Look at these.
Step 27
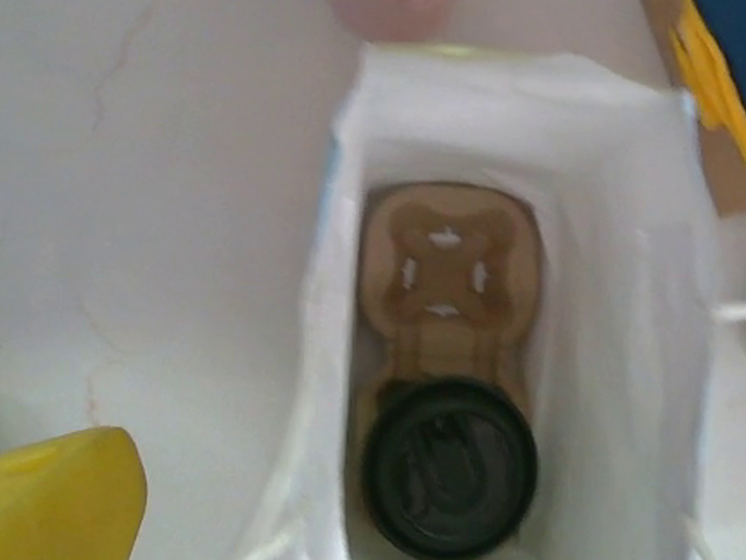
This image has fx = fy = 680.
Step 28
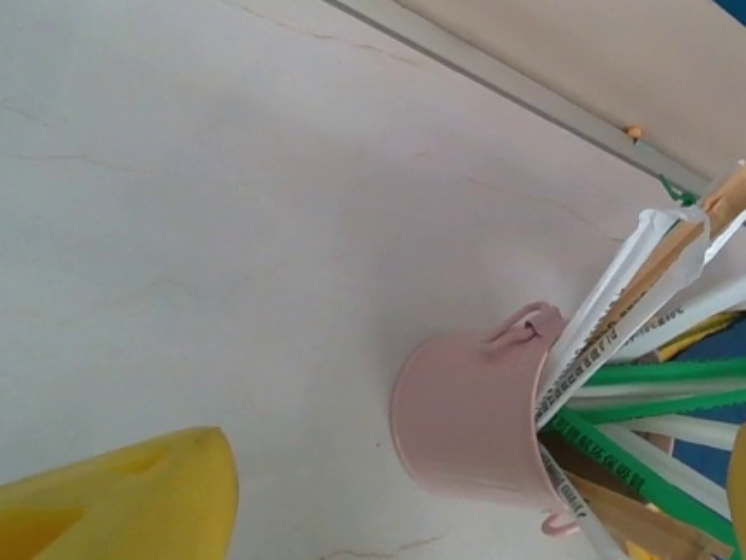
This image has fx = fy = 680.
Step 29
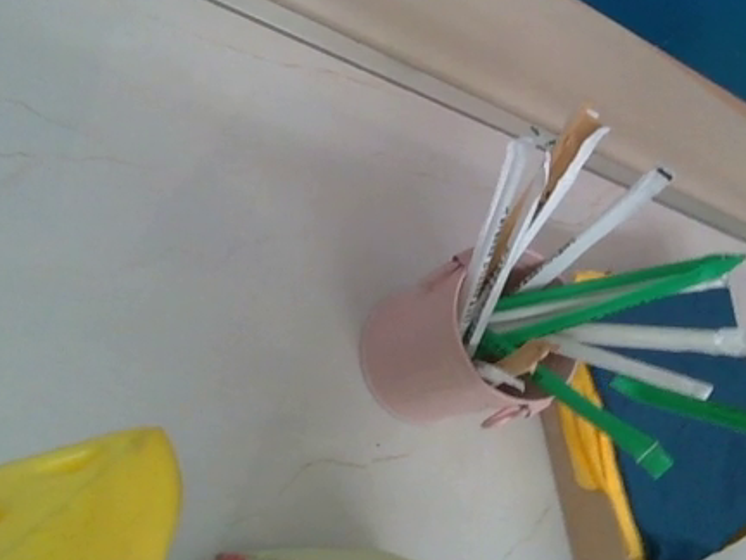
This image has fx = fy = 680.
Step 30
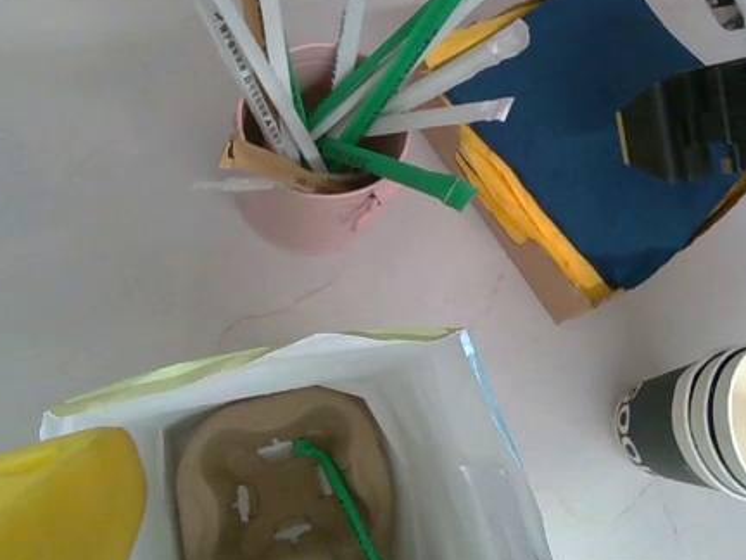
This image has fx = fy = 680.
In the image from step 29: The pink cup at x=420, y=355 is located 12.2 inches from the end effector's fingertips.
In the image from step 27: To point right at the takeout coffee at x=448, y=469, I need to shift 0.5 inches left and 7.3 inches down.
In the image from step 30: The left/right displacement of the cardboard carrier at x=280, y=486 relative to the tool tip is 4.6 inches left.
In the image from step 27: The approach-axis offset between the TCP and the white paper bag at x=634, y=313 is 6.3 inches.
